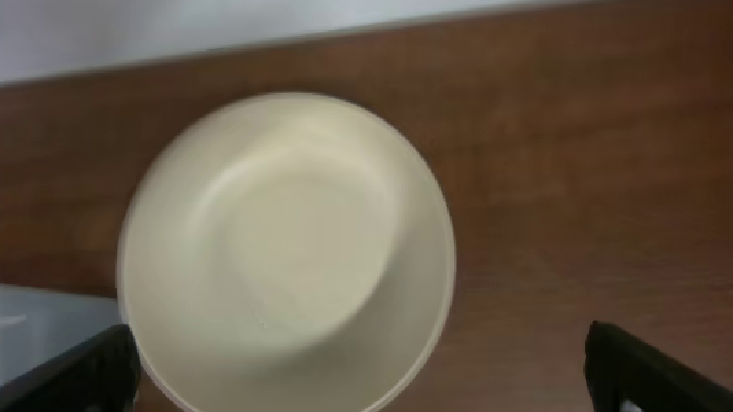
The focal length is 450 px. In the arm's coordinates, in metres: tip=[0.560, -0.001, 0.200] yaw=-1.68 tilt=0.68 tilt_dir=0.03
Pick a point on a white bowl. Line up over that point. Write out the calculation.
White bowl: at (287, 262)
Spot straight below the gripper: (388, 314)
Error right in the image ~ -0.069 m
Error up in the image ~ 0.034 m
Image right, in the arm's axes = (cos(yaw), sin(yaw)) = (cos(-1.68), sin(-1.68)) = (-0.109, -0.994)
Image up, in the arm's axes = (-sin(yaw), cos(yaw)) = (0.994, -0.109)
Move = error right * image right + error up * image up = -0.069 * (-0.109, -0.994) + 0.034 * (0.994, -0.109) = (0.041, 0.065) m
Goal = tip + move = (0.560, -0.001) + (0.041, 0.065) = (0.601, 0.064) m
Length of the move = sqrt(0.041**2 + 0.065**2) = 0.077 m
Lined up before moving (within 0.02 m)? 0.077 >= 0.02, so no
